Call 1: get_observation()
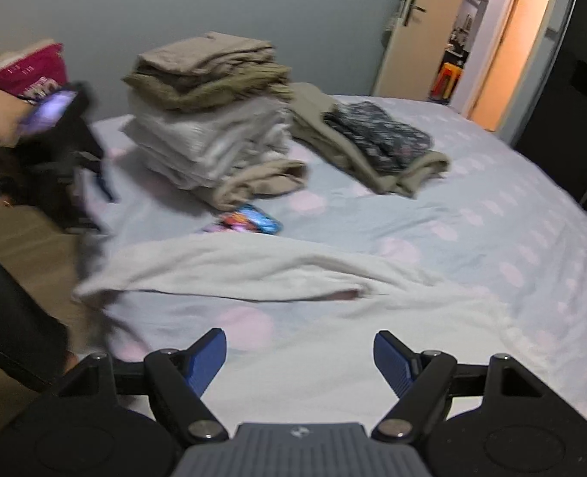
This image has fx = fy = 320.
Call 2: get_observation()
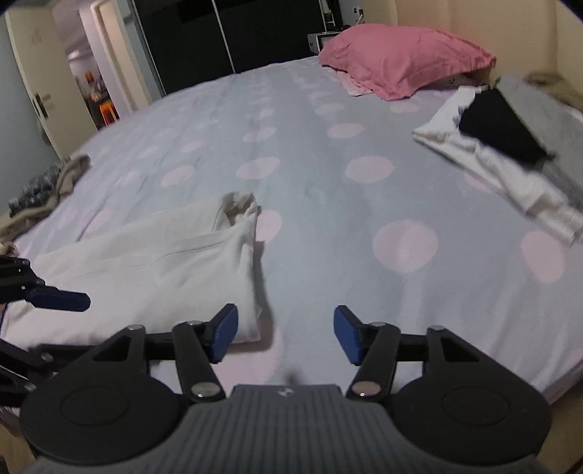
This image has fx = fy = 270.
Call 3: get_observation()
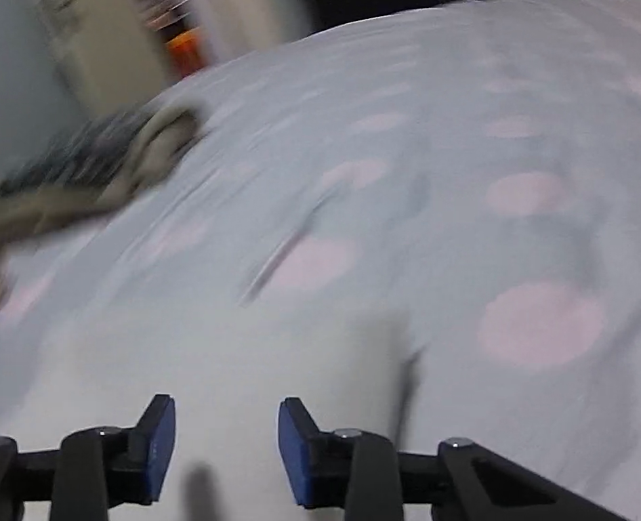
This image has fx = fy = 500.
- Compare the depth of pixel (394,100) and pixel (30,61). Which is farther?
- pixel (30,61)
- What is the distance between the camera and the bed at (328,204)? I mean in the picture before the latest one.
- 34 centimeters
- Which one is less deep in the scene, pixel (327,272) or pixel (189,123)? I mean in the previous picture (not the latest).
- pixel (327,272)
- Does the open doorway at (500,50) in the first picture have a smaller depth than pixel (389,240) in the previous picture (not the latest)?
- no
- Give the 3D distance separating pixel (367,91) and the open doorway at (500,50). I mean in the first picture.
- 209 centimeters
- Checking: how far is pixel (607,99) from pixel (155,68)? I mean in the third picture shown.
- 273 centimeters
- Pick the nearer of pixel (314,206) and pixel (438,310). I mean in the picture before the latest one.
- pixel (438,310)
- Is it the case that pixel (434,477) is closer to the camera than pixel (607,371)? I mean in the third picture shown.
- yes
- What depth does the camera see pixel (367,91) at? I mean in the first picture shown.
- 227 centimeters
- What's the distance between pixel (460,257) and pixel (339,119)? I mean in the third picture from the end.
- 40 centimeters
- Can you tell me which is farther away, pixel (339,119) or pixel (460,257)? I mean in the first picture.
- pixel (339,119)
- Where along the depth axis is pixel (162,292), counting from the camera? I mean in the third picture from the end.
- 39 centimeters
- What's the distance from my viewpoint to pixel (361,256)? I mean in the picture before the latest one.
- 27 centimeters
